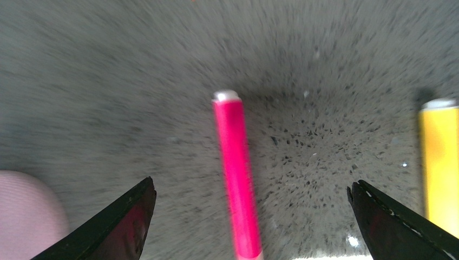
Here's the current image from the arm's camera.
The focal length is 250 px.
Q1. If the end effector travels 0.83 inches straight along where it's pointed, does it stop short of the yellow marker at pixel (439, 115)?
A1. yes

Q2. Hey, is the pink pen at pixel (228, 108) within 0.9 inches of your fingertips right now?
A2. no

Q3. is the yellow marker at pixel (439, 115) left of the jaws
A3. no

